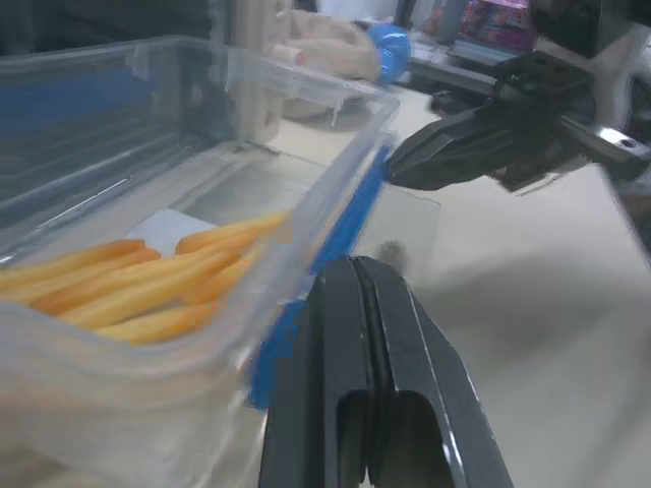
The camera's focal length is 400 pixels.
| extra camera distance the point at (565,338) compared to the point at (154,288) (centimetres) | 7.7 |
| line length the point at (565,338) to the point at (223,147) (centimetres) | 27.4 |
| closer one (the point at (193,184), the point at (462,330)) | point at (462,330) |
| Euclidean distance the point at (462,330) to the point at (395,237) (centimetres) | 8.0 |
